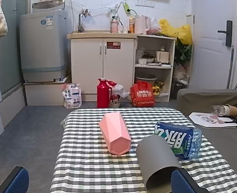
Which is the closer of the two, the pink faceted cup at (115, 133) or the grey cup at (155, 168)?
the grey cup
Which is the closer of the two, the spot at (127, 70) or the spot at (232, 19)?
the spot at (232, 19)
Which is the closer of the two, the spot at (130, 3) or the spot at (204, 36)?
the spot at (204, 36)
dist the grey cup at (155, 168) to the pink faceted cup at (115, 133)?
0.13 m
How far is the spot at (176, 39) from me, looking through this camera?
1.95 m
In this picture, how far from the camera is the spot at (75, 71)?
1.90 m
